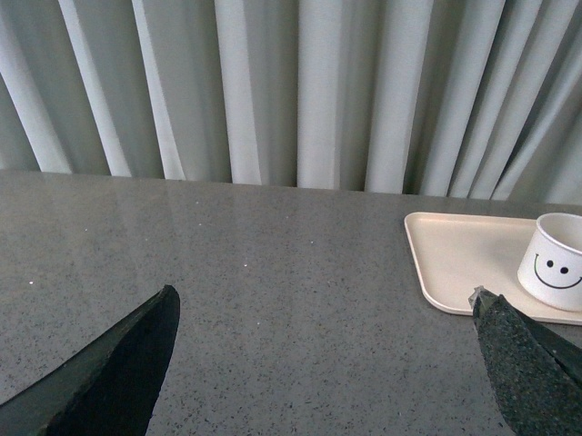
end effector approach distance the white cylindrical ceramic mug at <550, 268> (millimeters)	256
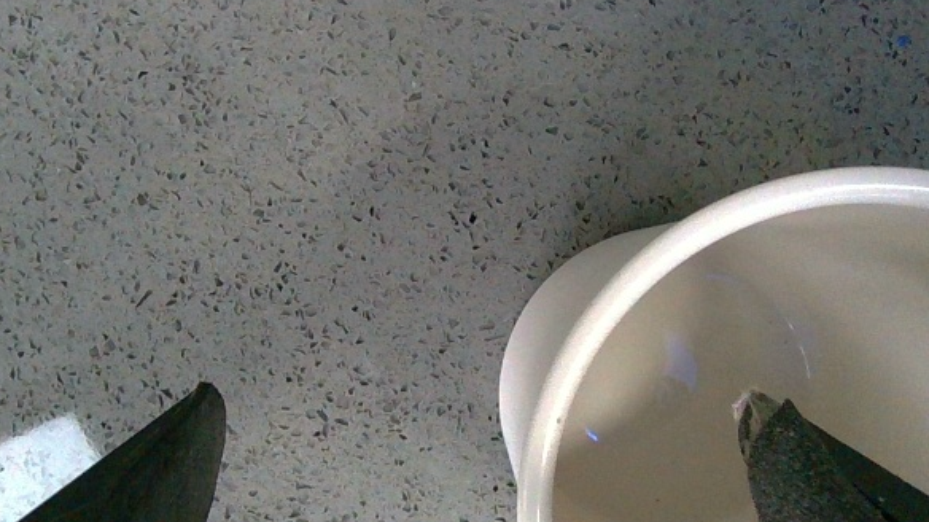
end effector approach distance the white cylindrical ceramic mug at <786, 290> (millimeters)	56
